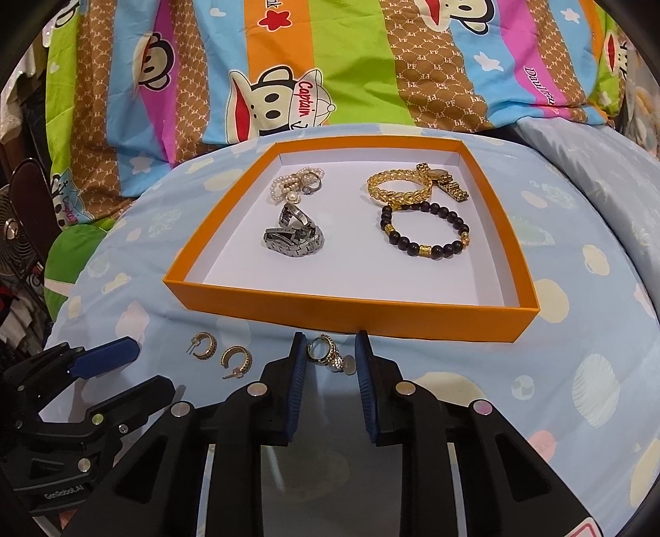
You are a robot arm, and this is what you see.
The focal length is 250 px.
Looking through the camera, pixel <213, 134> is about 425 mm away.
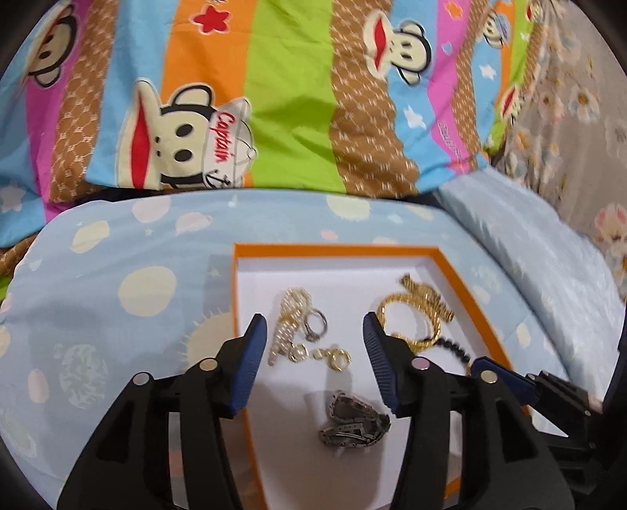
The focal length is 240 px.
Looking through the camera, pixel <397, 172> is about 375 mm away.
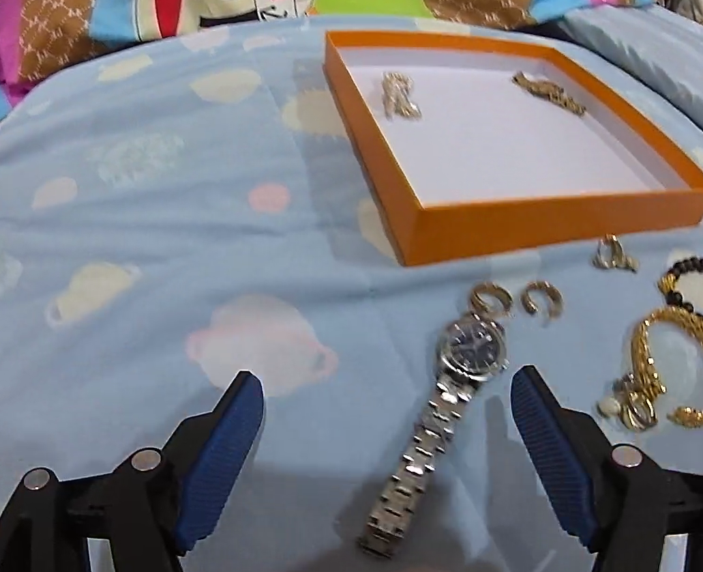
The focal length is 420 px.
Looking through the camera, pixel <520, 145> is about 236 mm away.
